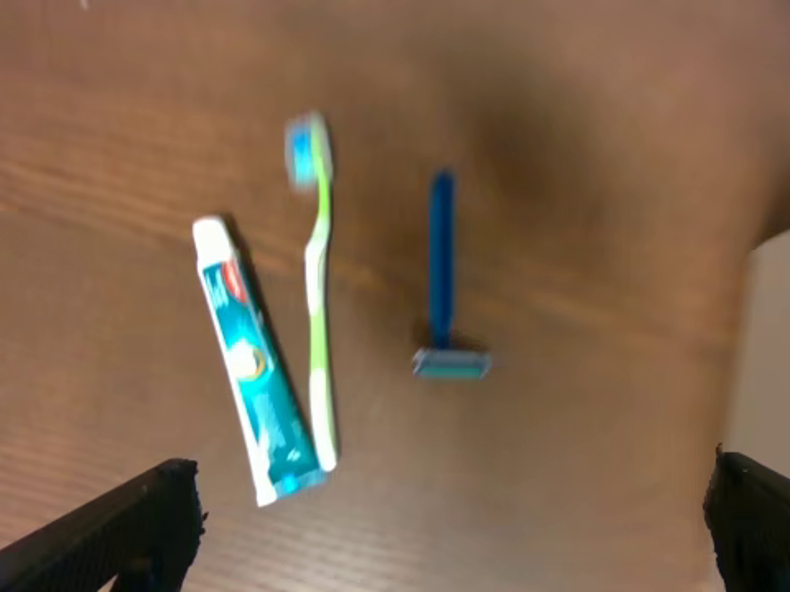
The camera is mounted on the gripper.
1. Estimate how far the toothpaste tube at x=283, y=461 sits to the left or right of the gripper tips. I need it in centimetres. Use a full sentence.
For the fingers to line up with the toothpaste tube at x=283, y=461, the hand should shift 8 cm left.
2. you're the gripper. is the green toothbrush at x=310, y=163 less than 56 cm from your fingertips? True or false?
true
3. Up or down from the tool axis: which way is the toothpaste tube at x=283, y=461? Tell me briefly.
The gripper should go down.
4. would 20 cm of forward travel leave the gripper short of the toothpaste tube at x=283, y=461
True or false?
false
